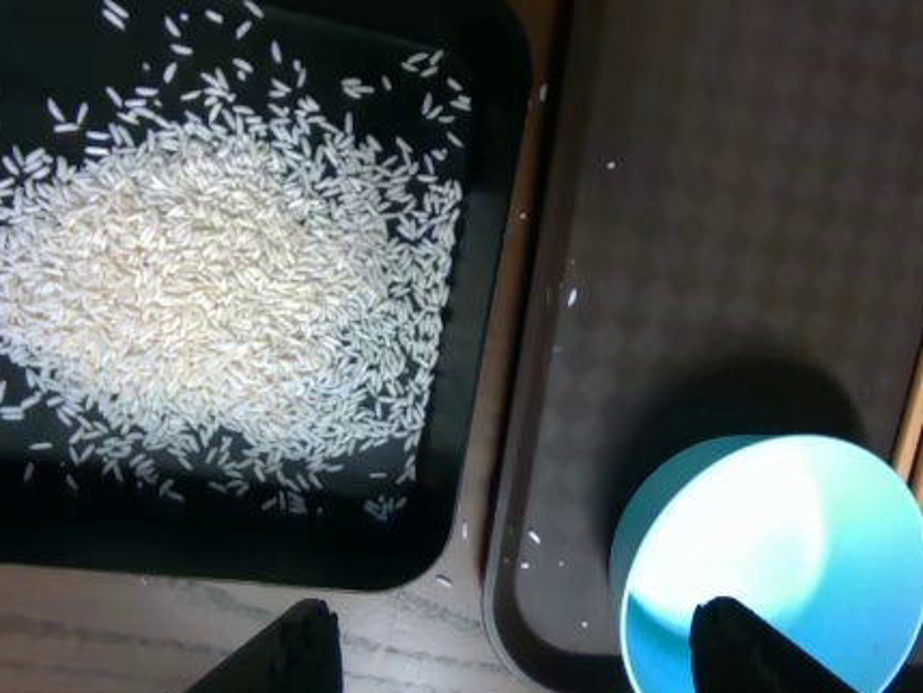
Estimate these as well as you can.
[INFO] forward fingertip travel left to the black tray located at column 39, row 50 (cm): 16.1
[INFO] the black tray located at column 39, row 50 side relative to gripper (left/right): left
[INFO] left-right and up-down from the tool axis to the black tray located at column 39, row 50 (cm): 14.1 to the left, 7.2 up
